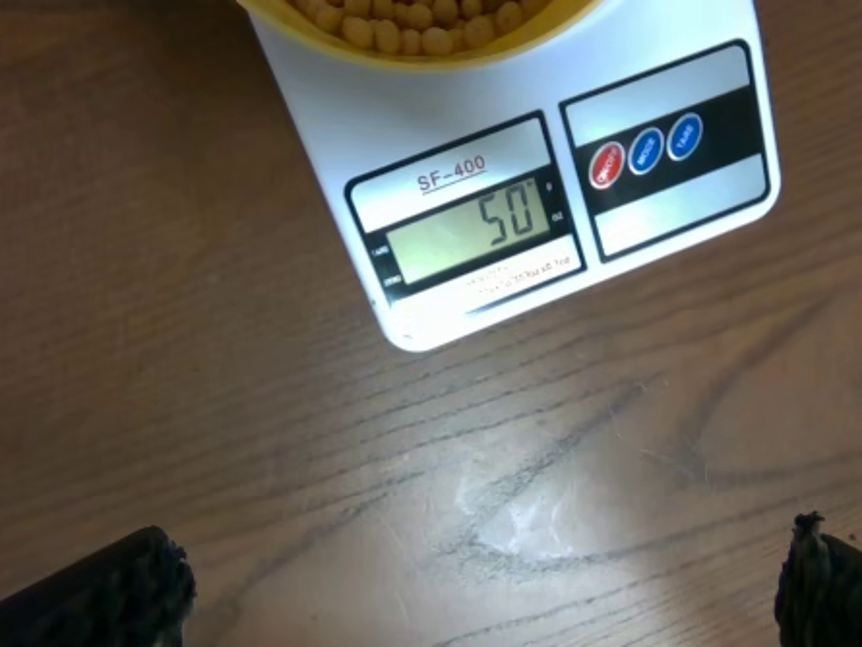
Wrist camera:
The scale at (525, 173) right of the gripper? Return a boolean. true
How far is the display beyond where the jaws currently end, along the gripper axis? I need it in millimetres. Leave out the unit. 134
Shift needed to aim at the display, excluding any forward motion? I need it in millimetres. Leave out the unit. Use signs: + is right and up. (3, 19)
How far ahead, along the approach direction, is the scale from the gripper fingers? I need it in millimetres. Leave out the unit. 138
